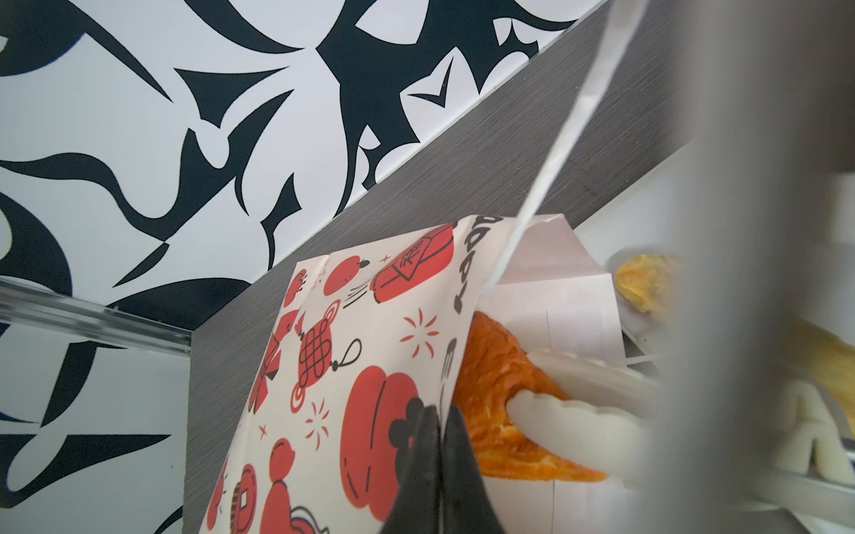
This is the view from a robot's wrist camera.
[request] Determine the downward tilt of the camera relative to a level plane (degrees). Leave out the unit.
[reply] 53
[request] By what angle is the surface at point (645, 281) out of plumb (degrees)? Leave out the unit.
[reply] 79
